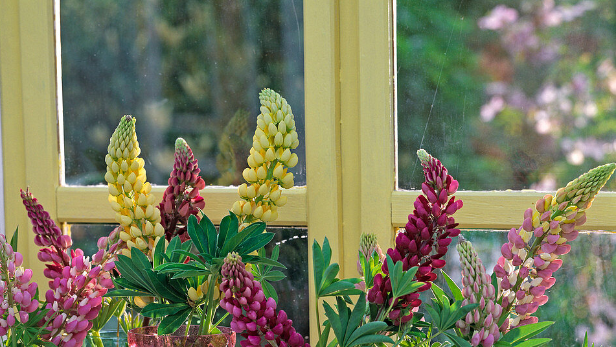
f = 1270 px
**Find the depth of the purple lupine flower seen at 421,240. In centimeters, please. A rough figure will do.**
Close to 131 centimeters.

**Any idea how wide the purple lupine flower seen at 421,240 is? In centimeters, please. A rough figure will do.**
5 centimeters wide.

